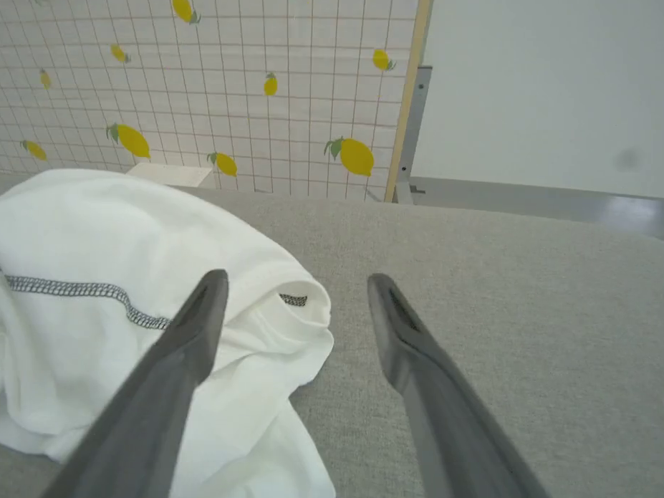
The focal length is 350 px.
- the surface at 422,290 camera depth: 27.7 centimetres
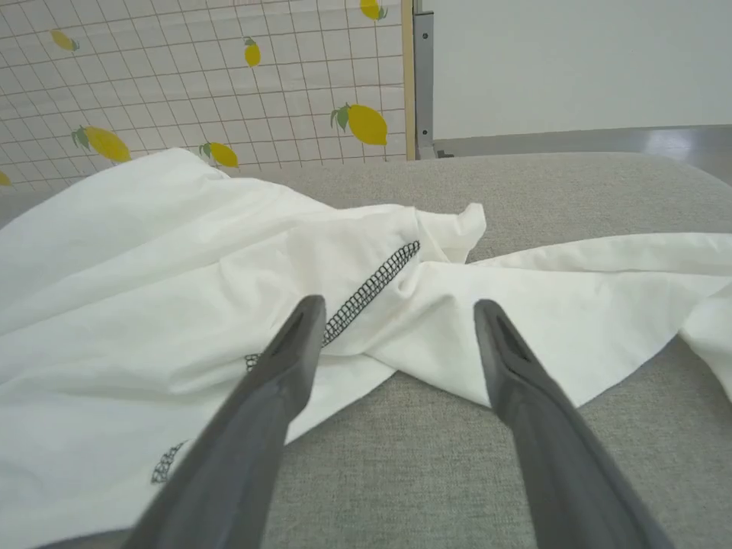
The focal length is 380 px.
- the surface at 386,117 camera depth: 77.5 centimetres
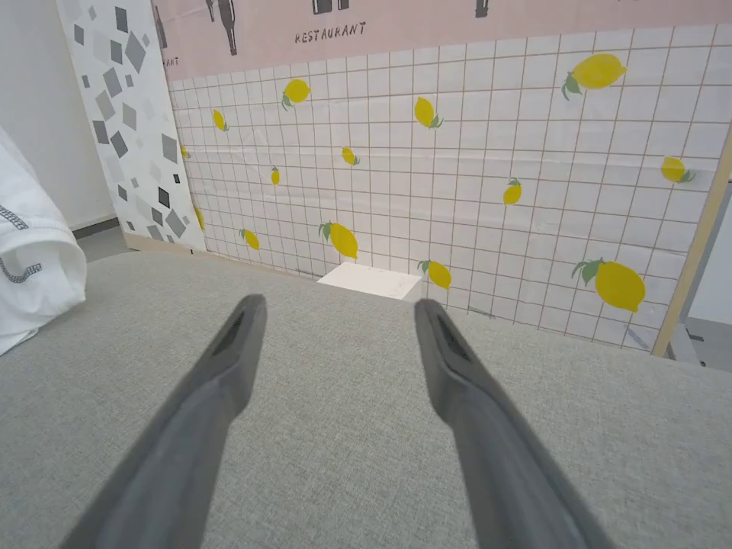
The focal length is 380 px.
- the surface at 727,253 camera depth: 76.7 centimetres
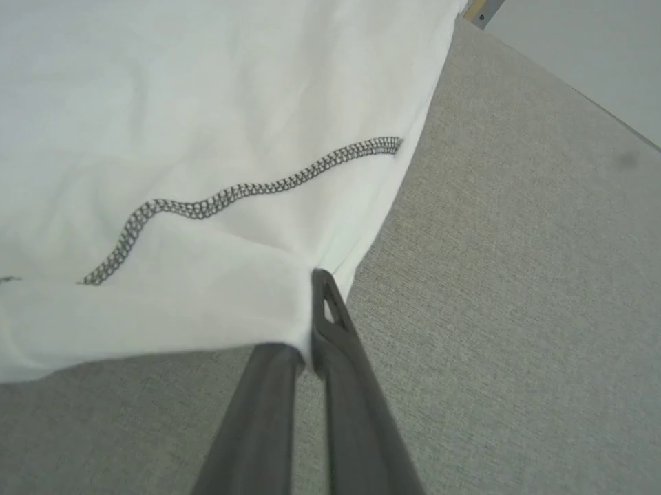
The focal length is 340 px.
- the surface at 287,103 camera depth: 17.4 centimetres
